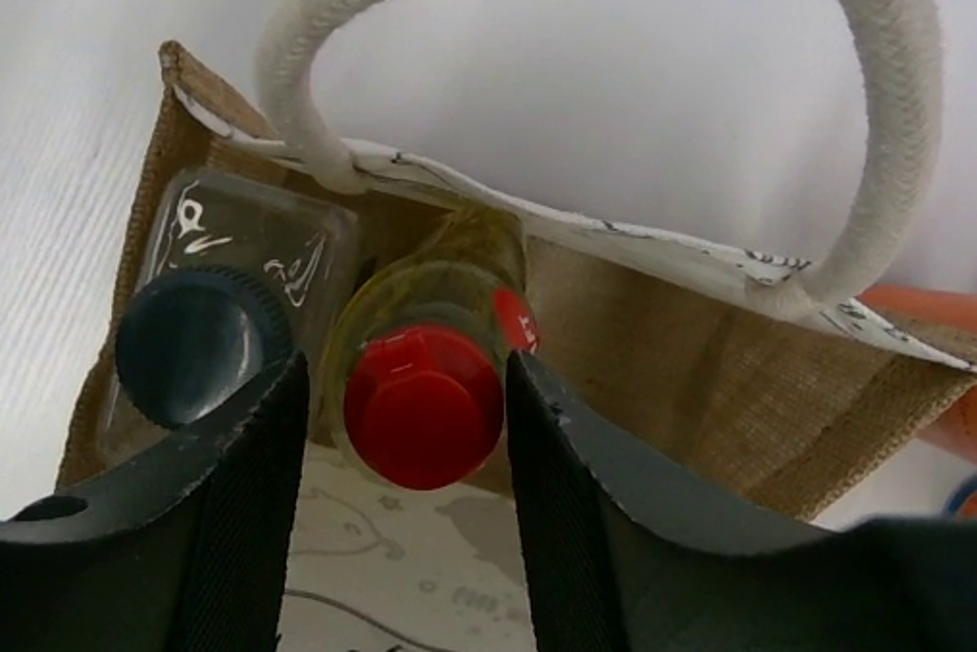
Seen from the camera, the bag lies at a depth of 28 cm.
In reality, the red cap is 3 cm wide.
